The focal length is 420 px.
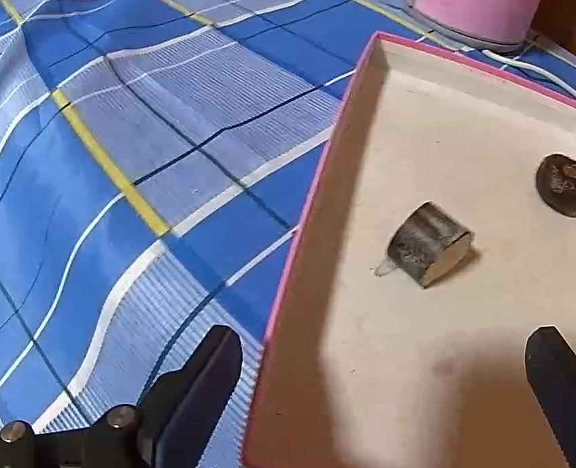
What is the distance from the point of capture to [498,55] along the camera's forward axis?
348 mm

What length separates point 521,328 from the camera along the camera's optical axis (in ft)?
0.568

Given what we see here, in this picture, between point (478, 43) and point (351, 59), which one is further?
point (478, 43)

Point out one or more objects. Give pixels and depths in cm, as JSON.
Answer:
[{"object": "dark cut chunk", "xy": [429, 243], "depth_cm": 16.7}]

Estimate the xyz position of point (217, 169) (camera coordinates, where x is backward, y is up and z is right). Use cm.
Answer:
(-22.3, 3.4, -3.9)

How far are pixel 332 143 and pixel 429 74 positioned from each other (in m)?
0.149

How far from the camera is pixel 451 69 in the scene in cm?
28.8

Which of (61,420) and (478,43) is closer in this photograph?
(61,420)

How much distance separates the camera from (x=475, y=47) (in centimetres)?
35.7

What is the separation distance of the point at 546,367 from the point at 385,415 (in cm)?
7.7

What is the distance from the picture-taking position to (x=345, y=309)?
17.6cm

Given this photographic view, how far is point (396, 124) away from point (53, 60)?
281 millimetres

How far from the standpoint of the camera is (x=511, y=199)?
0.227m

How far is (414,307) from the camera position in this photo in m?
0.178

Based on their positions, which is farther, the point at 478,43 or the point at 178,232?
the point at 478,43

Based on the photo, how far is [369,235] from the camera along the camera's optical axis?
7.98 inches

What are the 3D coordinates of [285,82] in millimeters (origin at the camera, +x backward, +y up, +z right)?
(-286, 107, -5)

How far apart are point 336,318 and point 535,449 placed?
0.343 feet
